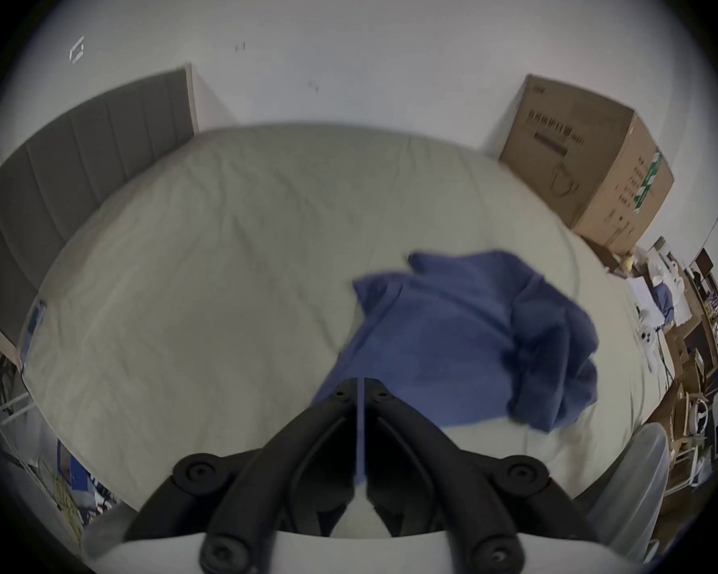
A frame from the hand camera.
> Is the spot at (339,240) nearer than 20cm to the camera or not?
No.
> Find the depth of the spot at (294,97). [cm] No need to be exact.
73cm.
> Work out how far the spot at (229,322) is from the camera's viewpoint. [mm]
220mm.
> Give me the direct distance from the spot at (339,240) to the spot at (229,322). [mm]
182mm.
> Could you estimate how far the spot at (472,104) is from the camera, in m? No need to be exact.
0.72m.
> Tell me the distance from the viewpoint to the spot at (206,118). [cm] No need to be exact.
73cm.
